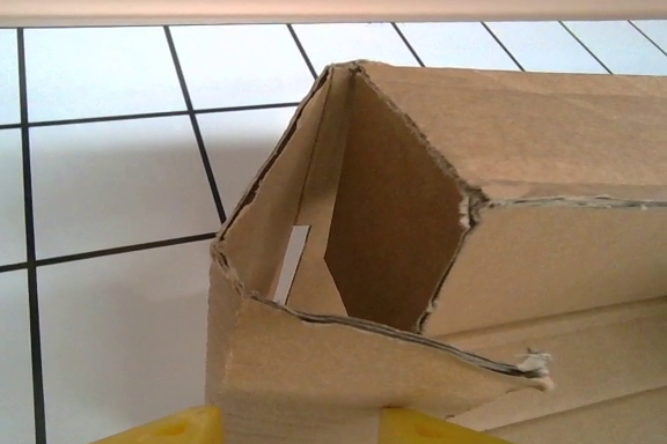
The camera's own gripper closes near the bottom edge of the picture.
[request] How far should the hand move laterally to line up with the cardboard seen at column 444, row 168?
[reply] Approximately 2.1 centimetres to the right.
